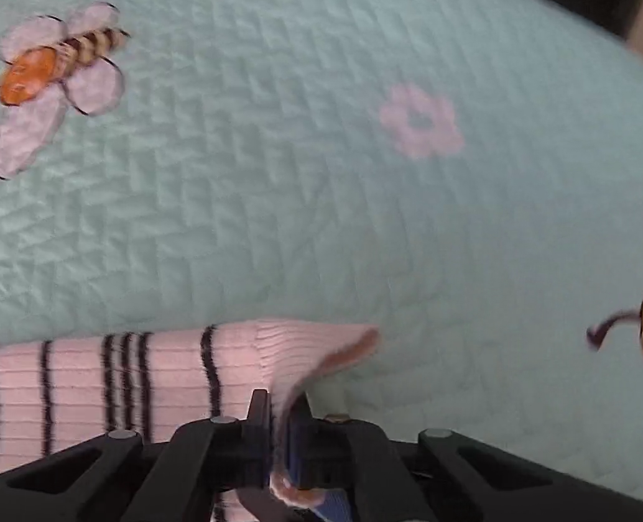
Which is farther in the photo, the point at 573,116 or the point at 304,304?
the point at 573,116

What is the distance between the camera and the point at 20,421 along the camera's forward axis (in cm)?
18.6

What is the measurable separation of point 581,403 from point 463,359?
65 mm

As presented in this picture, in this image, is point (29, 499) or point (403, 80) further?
point (403, 80)

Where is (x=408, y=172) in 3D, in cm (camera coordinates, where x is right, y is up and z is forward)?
(4.5, 4.6, 23.6)

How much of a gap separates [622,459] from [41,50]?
0.467 m

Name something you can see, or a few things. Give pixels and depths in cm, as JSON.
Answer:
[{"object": "mint quilted bedspread", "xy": [284, 146], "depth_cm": 24.4}]

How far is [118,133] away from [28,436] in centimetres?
17.9

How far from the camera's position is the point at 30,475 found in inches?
2.66

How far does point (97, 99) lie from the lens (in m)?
0.265

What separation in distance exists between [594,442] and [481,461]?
5.43 inches

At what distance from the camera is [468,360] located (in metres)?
0.198

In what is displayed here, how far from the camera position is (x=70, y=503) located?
0.194ft

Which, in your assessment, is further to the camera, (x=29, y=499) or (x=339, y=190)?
(x=339, y=190)

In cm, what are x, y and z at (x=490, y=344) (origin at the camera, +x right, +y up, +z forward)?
(7.8, -3.7, 20.0)

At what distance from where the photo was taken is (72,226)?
0.749 feet

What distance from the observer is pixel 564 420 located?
0.604 ft

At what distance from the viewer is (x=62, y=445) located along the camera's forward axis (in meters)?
0.182
